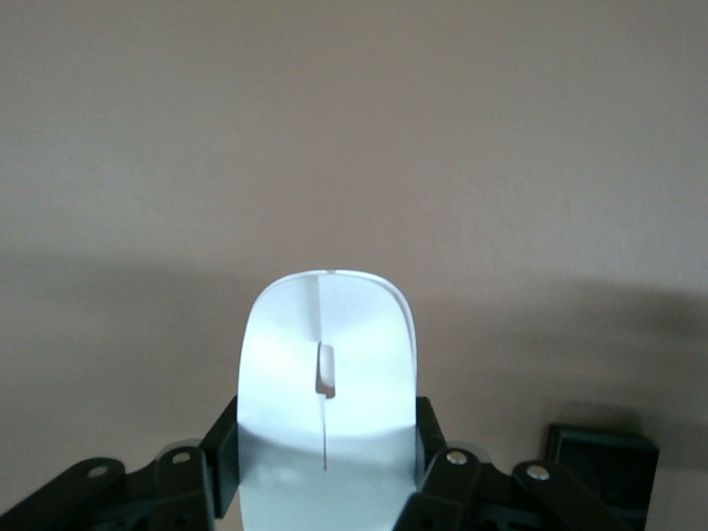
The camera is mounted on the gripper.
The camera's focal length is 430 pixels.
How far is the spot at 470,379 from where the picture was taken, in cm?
Approximately 30.7 cm.
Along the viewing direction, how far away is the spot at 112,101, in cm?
Approximately 29.7 cm.
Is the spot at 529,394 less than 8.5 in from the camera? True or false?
false
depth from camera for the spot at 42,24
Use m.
About 0.294 m from the camera.
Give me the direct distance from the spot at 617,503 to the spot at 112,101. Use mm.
452 mm or so.
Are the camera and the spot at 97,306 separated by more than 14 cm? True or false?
true
